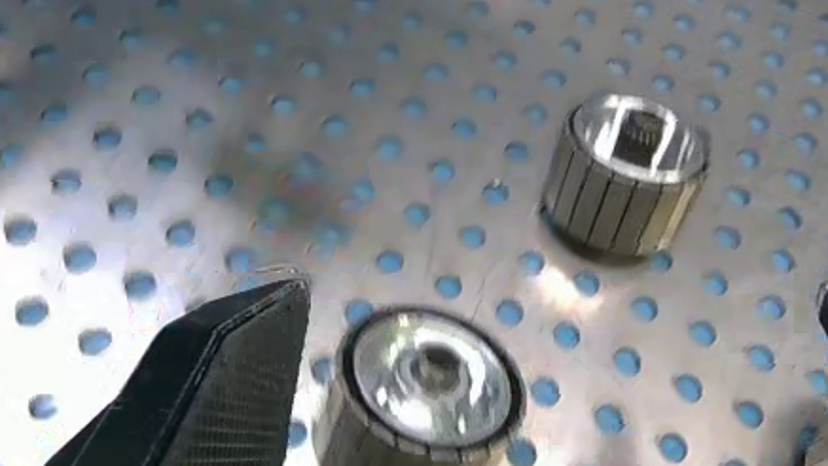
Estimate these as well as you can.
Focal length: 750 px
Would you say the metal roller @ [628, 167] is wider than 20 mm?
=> yes
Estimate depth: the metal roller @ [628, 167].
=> roughly 16.6 cm
